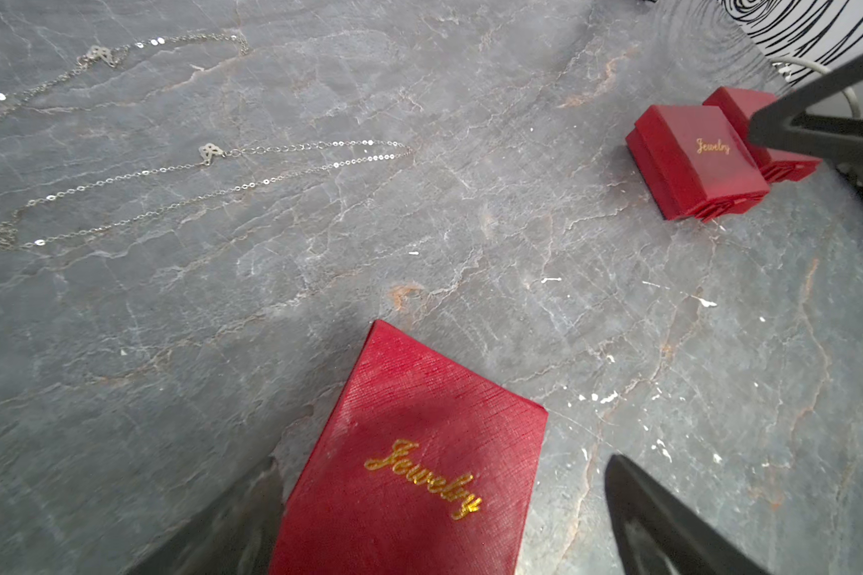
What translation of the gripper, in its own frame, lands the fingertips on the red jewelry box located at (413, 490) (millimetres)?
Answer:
10 mm to the left, 32 mm down and 14 mm forward
